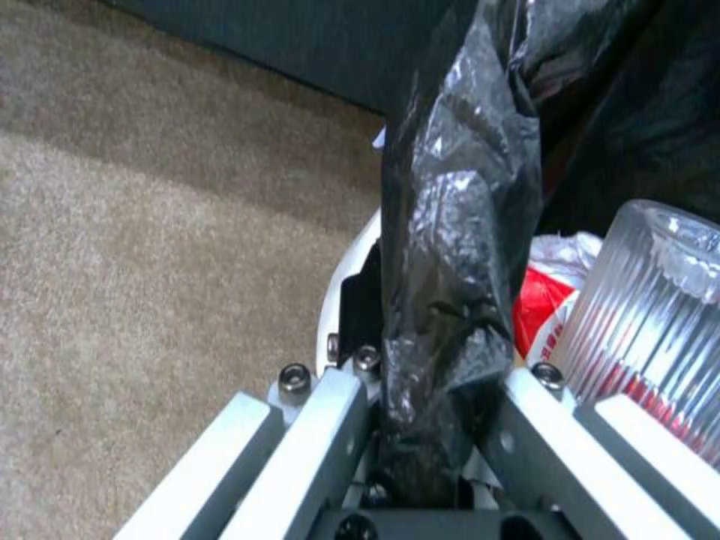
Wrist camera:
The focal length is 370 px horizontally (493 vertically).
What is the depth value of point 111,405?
33.2 cm.
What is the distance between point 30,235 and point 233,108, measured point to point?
22.8 cm.
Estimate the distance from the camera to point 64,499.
30.4 cm.
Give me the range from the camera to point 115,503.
31.5 cm.
